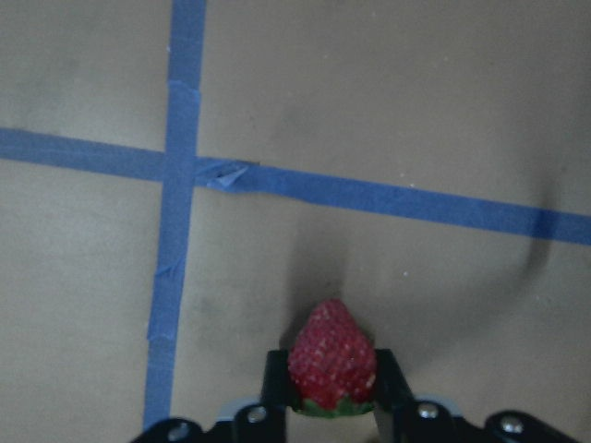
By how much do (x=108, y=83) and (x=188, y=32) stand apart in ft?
0.097

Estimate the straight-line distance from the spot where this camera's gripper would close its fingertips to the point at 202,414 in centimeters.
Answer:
5.1

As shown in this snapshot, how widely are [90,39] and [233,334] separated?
0.107 meters

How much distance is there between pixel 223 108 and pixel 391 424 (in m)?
0.109

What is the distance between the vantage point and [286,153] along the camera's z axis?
0.137 m

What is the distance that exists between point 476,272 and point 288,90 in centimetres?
8.8

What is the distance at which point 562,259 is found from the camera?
146 mm

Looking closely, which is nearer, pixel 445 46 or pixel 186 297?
pixel 445 46

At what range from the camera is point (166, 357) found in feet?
0.518

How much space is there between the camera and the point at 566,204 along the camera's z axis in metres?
0.141

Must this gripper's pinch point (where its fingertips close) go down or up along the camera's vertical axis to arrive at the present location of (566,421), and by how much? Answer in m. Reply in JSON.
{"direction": "down", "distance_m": 0.019}

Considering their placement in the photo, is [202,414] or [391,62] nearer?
[391,62]

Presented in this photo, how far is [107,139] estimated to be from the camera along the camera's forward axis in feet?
0.448

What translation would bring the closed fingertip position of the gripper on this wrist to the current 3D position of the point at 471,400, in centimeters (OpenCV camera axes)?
(5.4, 0.9, 0.2)

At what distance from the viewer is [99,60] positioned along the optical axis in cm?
13.0

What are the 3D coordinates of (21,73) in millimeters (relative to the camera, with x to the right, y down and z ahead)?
(-85, -46, 131)

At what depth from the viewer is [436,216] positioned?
143 millimetres

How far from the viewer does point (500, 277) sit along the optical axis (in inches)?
5.84

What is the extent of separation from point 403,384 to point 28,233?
0.132 m

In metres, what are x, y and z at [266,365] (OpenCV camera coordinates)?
(-0.010, 0.049, 0.146)

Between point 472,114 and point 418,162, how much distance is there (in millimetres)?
22

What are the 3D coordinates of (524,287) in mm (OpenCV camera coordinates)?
(79, 23, 149)

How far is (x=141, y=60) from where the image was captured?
0.427 ft

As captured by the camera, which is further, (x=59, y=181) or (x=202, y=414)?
(x=202, y=414)

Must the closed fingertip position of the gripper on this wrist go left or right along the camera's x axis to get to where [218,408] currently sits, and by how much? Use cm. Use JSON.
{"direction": "left", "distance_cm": 4.2}
